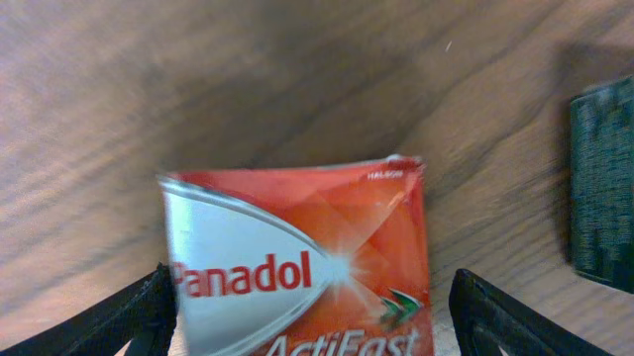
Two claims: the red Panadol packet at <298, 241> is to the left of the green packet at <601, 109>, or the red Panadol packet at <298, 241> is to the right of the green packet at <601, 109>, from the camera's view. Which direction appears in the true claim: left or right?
left
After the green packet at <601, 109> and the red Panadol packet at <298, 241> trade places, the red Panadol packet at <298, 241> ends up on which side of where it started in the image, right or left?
right
